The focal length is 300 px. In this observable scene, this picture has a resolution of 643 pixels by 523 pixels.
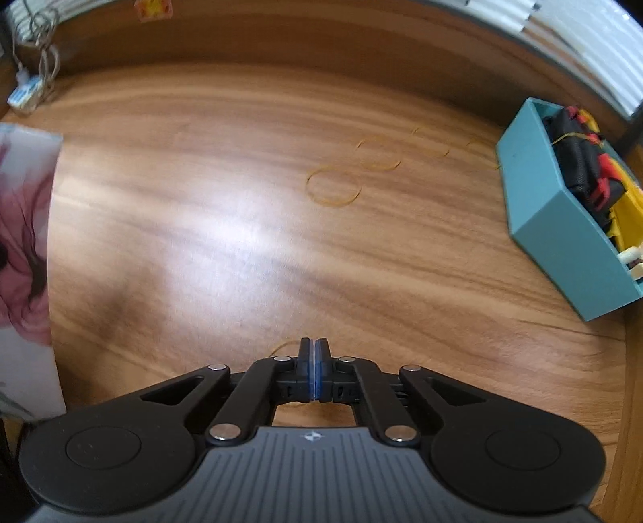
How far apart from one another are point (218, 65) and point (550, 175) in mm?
429

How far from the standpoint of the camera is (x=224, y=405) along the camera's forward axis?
0.211 ft

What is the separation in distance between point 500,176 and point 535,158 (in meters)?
0.074

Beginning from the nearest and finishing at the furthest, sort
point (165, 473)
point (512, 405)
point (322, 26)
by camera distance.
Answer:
point (165, 473) → point (512, 405) → point (322, 26)

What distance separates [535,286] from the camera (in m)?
0.247

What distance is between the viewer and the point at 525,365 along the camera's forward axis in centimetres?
21.5

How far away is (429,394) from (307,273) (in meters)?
0.167

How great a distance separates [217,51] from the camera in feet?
1.114

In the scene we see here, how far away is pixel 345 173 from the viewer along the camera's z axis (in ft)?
0.902

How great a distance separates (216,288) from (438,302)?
0.586 feet

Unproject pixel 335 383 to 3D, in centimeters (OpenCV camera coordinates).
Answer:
(0.5, 4.0, 9.3)

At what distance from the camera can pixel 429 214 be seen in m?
0.266

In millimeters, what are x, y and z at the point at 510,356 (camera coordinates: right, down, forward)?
(168, 83, 218)

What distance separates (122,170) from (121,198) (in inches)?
1.60

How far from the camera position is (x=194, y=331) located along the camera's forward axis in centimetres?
20.7

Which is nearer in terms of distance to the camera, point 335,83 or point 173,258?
point 173,258

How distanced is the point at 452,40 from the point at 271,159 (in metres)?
0.264

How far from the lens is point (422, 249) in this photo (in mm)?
250

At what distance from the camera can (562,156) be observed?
0.204 metres

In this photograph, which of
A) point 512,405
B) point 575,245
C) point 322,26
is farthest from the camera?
point 322,26

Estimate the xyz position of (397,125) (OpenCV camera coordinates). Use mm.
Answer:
(87, -157, 311)

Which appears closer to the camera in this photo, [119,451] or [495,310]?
[119,451]

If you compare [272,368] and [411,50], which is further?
[411,50]
